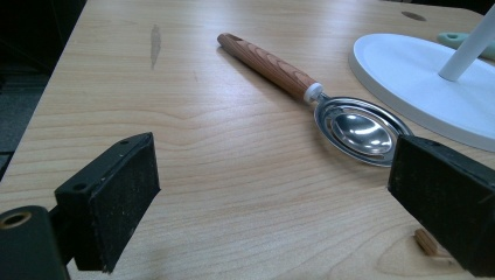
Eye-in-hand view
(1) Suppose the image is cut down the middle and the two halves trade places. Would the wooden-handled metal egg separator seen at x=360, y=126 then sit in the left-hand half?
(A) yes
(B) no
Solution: A
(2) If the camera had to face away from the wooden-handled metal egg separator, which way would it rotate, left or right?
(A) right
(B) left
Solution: B
